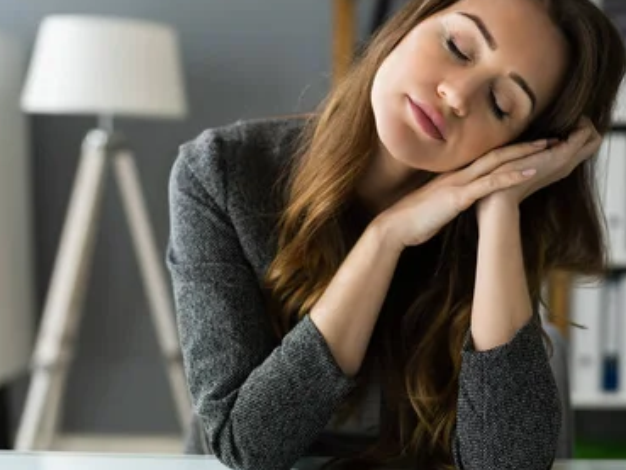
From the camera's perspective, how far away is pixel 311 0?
3105 millimetres

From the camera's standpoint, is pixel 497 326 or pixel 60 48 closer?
pixel 497 326

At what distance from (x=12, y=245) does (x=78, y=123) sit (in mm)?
451

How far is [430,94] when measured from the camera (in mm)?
1115

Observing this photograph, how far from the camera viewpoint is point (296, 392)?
1.04 m

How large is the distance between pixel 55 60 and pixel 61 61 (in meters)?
0.02

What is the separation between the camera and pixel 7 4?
3.17 metres

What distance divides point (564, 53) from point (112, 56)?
1.79 m

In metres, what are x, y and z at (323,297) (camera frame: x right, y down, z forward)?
(0.01, 0.07, 1.11)

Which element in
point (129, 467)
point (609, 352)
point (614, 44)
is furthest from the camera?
point (609, 352)

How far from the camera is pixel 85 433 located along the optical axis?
3.24 metres

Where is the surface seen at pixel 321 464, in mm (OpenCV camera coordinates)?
(10, 253, 1083)

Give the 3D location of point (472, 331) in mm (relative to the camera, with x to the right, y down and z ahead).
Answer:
(177, 107, 1080)

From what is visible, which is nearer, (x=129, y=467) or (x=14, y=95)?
(x=129, y=467)

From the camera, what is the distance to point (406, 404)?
1.18 m

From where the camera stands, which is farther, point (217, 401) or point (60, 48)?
point (60, 48)

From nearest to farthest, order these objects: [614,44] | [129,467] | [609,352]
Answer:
[129,467] < [614,44] < [609,352]

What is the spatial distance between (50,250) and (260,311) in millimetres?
2218

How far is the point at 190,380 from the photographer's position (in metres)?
1.13

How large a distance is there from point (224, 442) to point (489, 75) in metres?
0.51

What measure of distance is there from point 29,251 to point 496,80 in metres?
2.35

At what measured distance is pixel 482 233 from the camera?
3.80ft

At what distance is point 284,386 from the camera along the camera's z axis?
1.04 m
